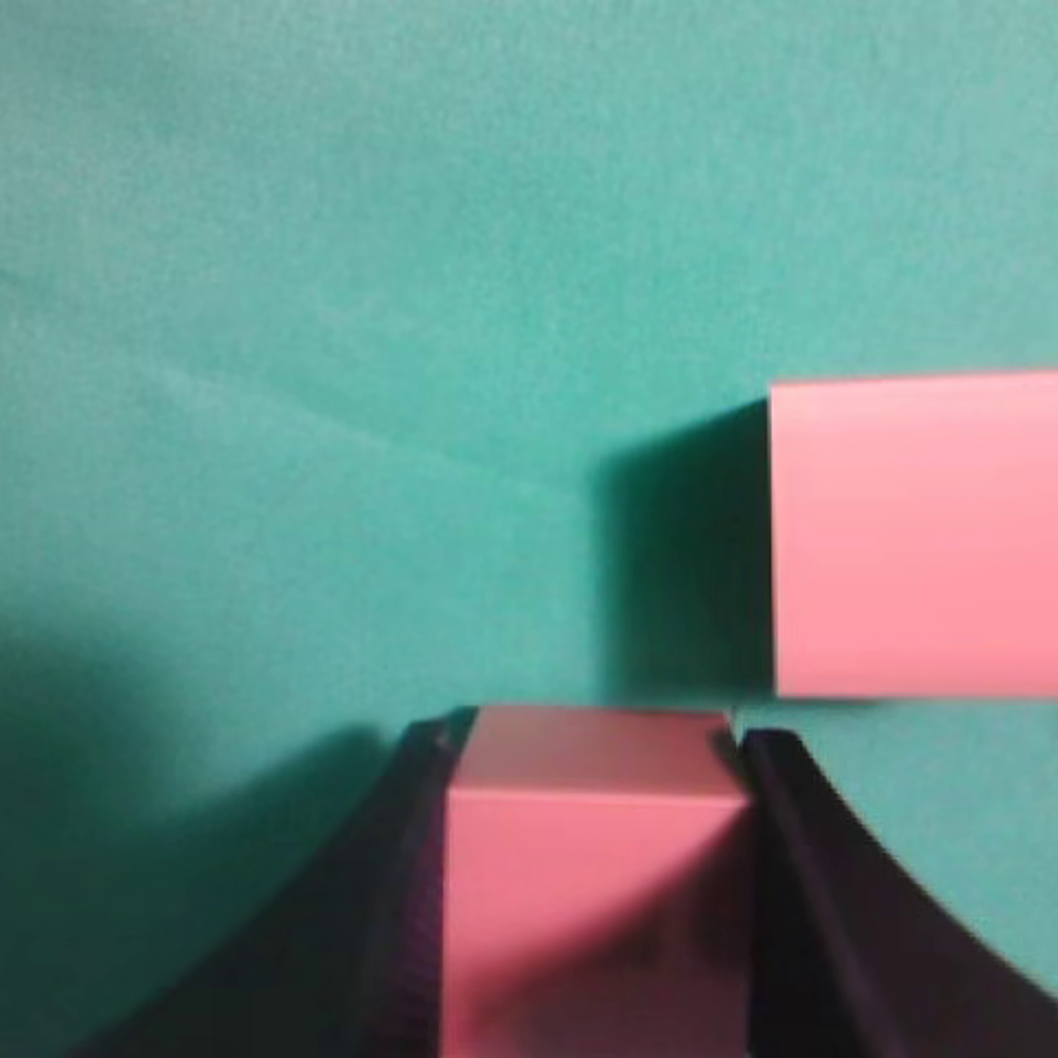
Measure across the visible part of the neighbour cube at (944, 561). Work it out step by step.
Real size ~ 3.0 cm
Opposite edges: (944, 375), (944, 697)
Size in pixels = 697 - 375 = 322 px
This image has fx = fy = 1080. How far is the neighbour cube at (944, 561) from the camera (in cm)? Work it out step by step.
Depth = focal length * real size / size in pixels = 1080 * 3.0 / 322 = 10.1 cm
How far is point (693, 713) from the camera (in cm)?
13.2
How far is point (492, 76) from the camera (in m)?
0.135
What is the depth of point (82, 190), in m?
0.145
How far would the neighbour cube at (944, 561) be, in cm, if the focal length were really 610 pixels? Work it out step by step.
Depth = focal length * real size / size in pixels = 610 * 3.0 / 322 = 5.7 cm
